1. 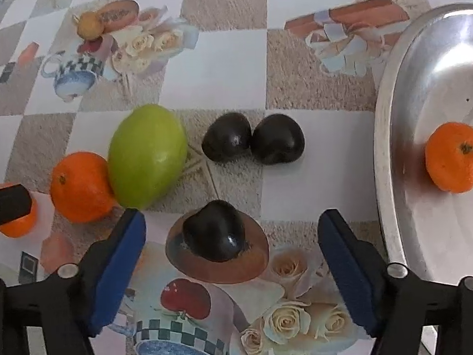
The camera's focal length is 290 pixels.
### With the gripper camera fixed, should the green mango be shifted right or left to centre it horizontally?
right

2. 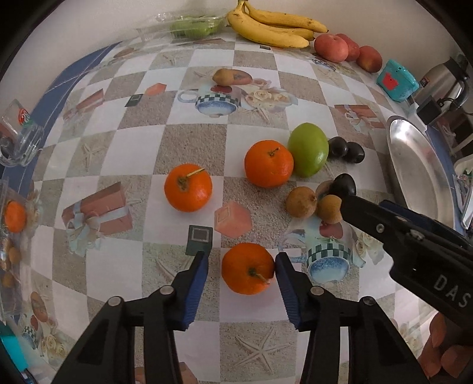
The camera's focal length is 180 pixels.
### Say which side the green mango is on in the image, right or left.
right

